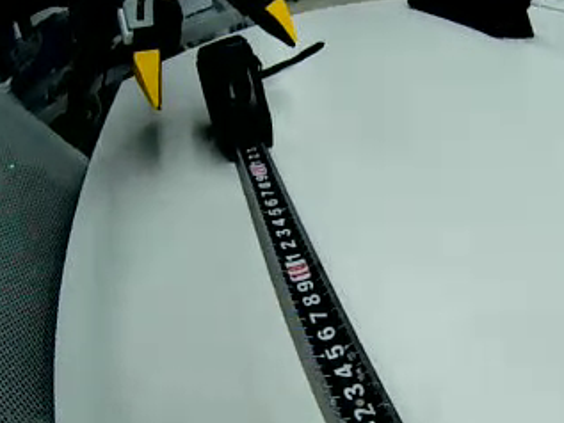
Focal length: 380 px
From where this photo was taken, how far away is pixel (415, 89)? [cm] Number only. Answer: 32.4
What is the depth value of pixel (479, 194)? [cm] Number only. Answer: 21.3
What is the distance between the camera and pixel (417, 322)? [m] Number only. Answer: 0.165
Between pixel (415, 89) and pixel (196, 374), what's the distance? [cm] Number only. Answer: 29.4
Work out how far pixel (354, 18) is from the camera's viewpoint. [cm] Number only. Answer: 53.1
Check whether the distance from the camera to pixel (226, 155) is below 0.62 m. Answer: yes
